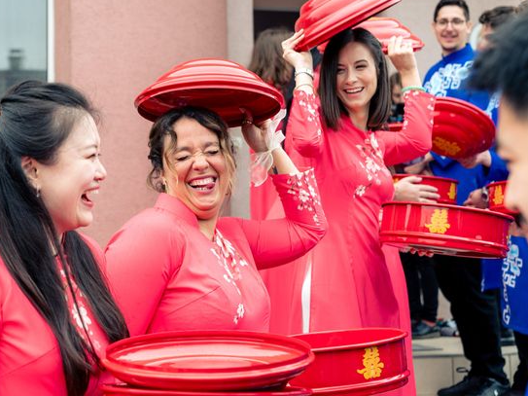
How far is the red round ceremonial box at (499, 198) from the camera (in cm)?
345.9
